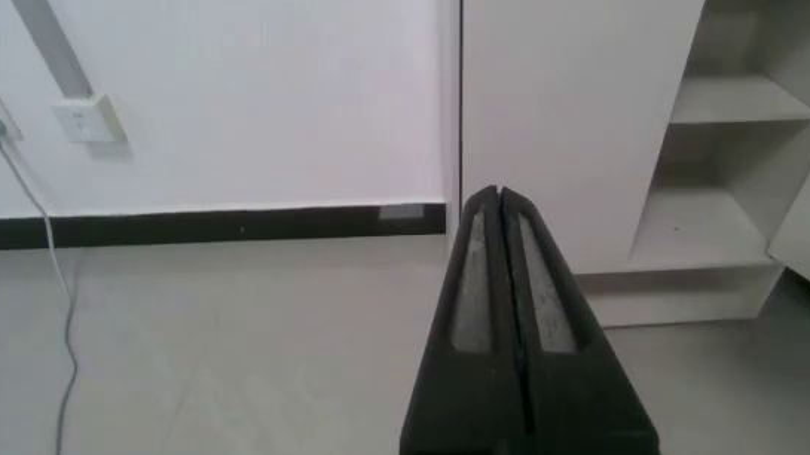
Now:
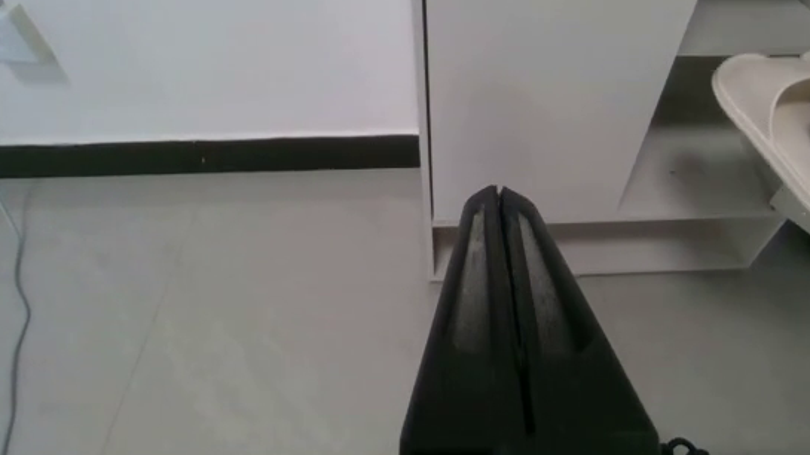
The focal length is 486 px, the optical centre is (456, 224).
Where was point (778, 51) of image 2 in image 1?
[757, 118]
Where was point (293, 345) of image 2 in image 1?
[328, 396]
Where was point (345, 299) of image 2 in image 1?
[376, 353]
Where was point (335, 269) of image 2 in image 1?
[366, 325]
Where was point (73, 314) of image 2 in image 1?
[118, 369]
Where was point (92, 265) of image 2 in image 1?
[138, 324]
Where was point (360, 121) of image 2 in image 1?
[389, 190]
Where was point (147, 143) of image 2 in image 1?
[195, 212]
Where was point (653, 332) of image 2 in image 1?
[670, 379]
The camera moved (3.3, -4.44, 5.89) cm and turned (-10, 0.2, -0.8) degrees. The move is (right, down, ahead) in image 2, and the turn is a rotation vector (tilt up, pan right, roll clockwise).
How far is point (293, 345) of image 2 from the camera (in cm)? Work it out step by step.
In image 1: (328, 396)
Lens distortion: small
Without the rotation = (328, 396) rotated by (10, -0.2, 0.8) degrees = (330, 304)
Disparity in y = 304 - 345 = -41 px
Pixels from centre = 304 - 224 = 80 px
Depth = (focal length * move down - pixels from centre * move ahead) / disparity = (486 * (-4.44) - 80 * 5.89) / (-41) = (-2157.84 - 471.2) / (-41) = -2629.04 / (-41) = 64.1 cm
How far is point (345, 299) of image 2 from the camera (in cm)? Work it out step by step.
In image 1: (376, 353)
Lens distortion: small
Without the rotation = (376, 353) rotated by (10, -0.2, 0.8) degrees = (376, 264)
Disparity in y = 264 - 299 = -35 px
Pixels from centre = 264 - 224 = 40 px
Depth = (focal length * move down - pixels from centre * move ahead) / disparity = (486 * (-4.44) - 40 * 5.89) / (-35) = (-2157.84 - 235.6) / (-35) = -2393.44 / (-35) = 68.4 cm
